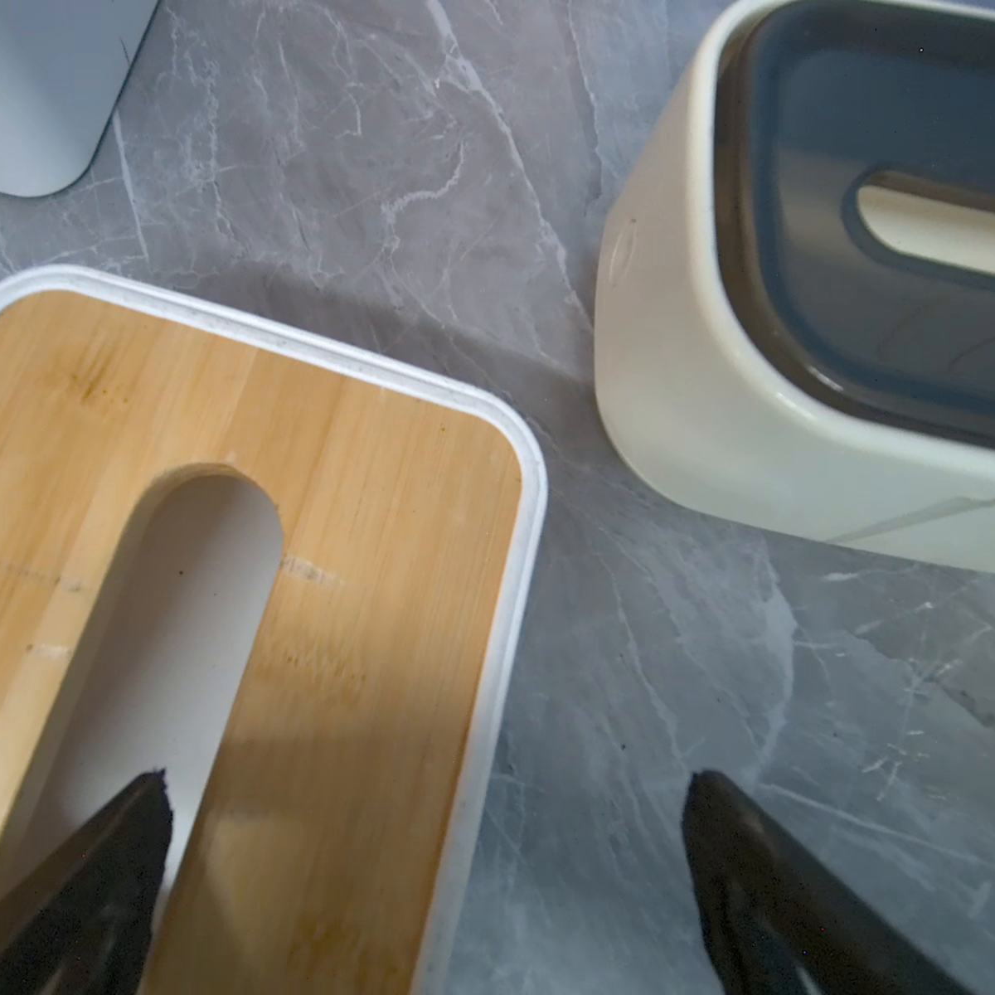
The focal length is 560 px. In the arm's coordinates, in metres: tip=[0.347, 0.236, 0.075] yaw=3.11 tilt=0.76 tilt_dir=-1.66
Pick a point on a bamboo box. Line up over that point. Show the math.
Bamboo box: pixel (63, 483)
Where the gripper would land: (430, 795)
Gap right in the picture ≈ -0.074 m
Gap up in the picture ≈ 0.052 m
Picture right, in the arm's axes = (cos(yaw), sin(yaw)) = (cos(3.11), sin(3.11)) = (-1.000, 0.032)
Picture up, in the arm's axes = (-sin(yaw), cos(yaw)) = (-0.032, -1.000)
Move = gap right × picture right + gap up × picture up = -0.074 × (-1.000, 0.032) + 0.052 × (-0.032, -1.000) = (0.072, -0.054) m
New position = tip + move = (0.347, 0.236) + (0.072, -0.054) = (0.419, 0.182) m
Distance to move = √(0.072² + (-0.054)²) = 0.090 m
Lined up to begin with (within 0.02 m)? 0.090 ≥ 0.02, so no
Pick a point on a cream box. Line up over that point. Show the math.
Cream box: pixel (856, 387)
Where the gripper would land: (430, 795)
Gap right in the picture ≈ 0.085 m
Gap up in the picture ≈ 0.072 m
Picture right, in the arm's axes = (cos(yaw), sin(yaw)) = (cos(3.11), sin(3.11)) = (-1.000, 0.032)
Picture up, in the arm's axes = (-sin(yaw), cos(yaw)) = (-0.032, -1.000)
Move = gap right × picture right + gap up × picture up = 0.085 × (-1.000, 0.032) + 0.072 × (-0.032, -1.000) = (-0.087, -0.069) m
New position = tip + move = (0.347, 0.236) + (-0.087, -0.069) = (0.260, 0.167) m
Distance to move = √((-0.087)² + (-0.069)²) = 0.111 m
Lined up to begin with (within 0.02 m)? 0.111 ≥ 0.02, so no
